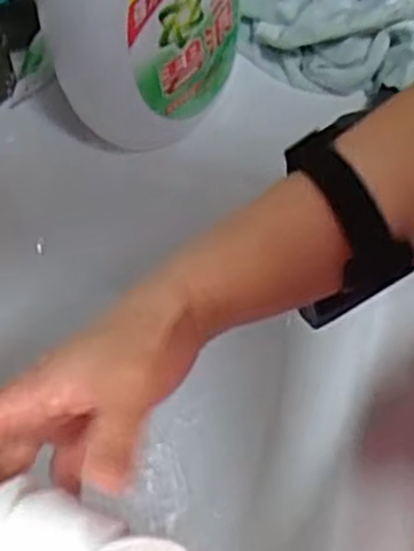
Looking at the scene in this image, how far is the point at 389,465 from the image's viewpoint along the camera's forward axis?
1.754 ft

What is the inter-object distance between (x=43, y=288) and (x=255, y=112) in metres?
0.233

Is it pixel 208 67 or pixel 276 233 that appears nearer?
pixel 276 233

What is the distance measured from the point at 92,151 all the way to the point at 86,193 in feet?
0.117

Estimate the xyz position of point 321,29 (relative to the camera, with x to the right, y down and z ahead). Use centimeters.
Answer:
(9.4, -20.1, 63.3)

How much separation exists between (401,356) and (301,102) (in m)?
0.240

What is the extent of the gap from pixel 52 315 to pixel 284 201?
0.338 meters

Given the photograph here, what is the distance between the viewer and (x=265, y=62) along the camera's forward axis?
68.4 centimetres

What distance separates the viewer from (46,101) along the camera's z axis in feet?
2.183

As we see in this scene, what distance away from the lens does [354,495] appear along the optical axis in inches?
21.54

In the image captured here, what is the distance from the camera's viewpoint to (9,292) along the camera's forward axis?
661mm

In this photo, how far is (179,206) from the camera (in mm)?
672

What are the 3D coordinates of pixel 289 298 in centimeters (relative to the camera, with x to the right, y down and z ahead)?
(4.1, 1.0, 40.2)

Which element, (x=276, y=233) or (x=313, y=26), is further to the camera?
(x=313, y=26)

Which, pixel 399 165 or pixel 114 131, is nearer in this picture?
pixel 399 165

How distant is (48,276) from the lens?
67.1cm

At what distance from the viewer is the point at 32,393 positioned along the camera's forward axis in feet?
1.167

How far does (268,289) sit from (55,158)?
0.325 m

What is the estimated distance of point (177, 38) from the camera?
566 mm

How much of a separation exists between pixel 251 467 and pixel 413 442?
160mm

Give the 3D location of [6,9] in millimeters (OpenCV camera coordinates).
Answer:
(-188, -248, 713)
